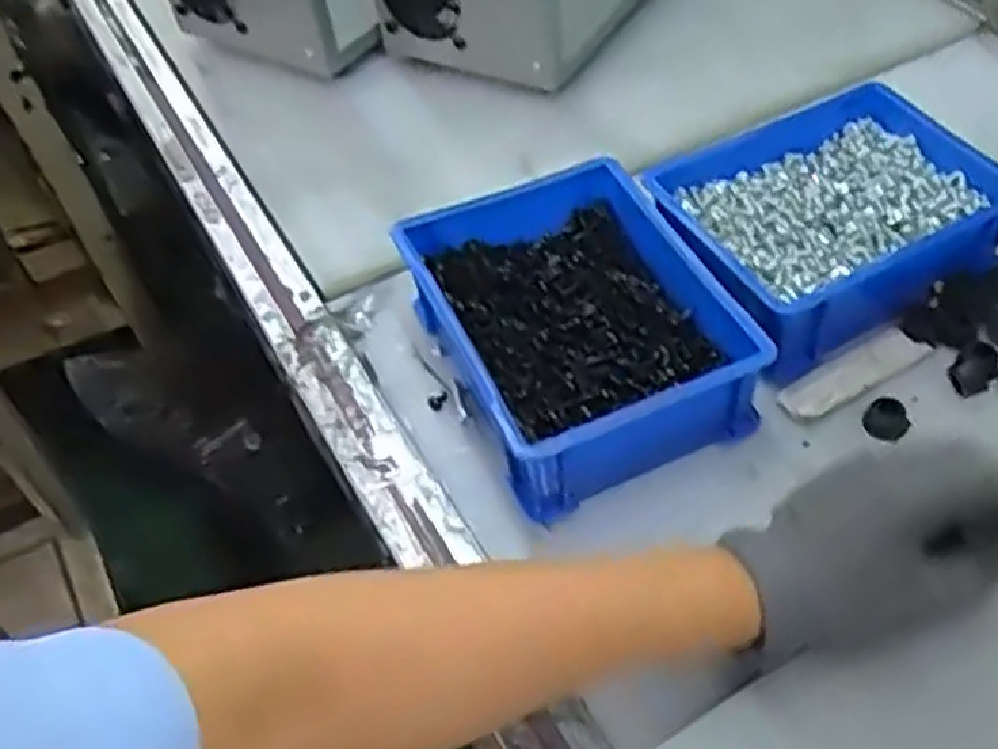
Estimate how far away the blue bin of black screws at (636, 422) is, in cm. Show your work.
Edges: (530, 181), (658, 468)
True size ~ 18.0 cm
Size in the image = sqrt((658 - 530)**2 + (468 - 181)**2) = 314 px
Focal length ~ 970 px
Distance from the camera = focal length * true size / size in the image = 970 * 18.0 / 314 = 55.6 cm
